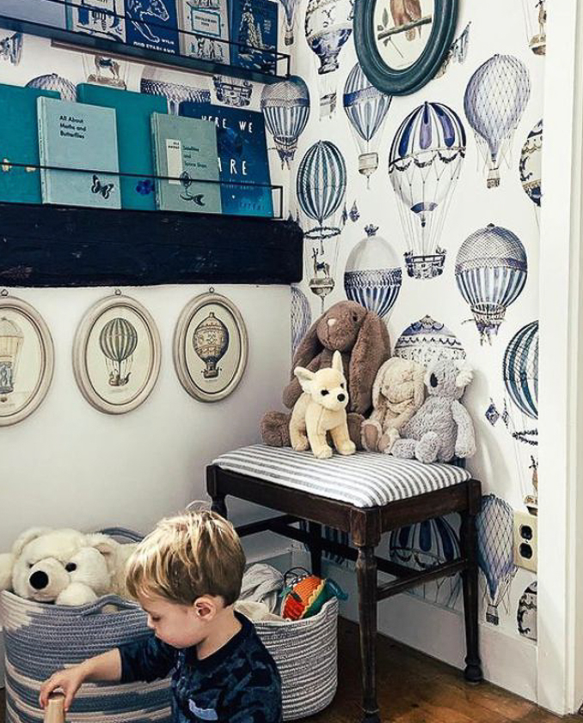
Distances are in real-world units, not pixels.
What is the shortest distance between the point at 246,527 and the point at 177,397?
386mm

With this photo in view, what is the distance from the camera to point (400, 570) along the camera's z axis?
6.74 feet

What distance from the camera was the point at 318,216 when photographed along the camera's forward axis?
244 centimetres

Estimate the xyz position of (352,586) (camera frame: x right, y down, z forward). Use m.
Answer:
(0.17, 0.62, 2.41)

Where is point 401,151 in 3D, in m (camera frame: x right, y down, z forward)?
(0.28, -0.54, 2.20)

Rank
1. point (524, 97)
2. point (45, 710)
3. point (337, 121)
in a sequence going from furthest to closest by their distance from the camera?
point (337, 121)
point (524, 97)
point (45, 710)

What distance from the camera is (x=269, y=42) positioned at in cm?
244

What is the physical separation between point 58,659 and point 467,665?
952 mm

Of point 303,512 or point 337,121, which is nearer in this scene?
point 303,512

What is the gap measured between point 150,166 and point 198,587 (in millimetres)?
1200

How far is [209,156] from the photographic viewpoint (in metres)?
2.30

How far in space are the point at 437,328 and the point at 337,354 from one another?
255 mm

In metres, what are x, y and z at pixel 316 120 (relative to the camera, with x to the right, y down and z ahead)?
(0.07, -0.68, 2.44)

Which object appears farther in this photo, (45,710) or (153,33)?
(153,33)

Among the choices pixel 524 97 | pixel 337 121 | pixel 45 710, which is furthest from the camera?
pixel 337 121

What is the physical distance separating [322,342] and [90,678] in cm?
105

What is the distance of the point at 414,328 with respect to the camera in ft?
7.24

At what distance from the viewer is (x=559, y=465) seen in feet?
6.18

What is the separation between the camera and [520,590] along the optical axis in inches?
78.7

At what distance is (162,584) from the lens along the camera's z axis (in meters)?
1.38

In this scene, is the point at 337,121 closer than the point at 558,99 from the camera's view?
No

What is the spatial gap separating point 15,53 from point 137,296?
0.64m

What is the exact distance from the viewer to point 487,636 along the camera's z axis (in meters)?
2.07
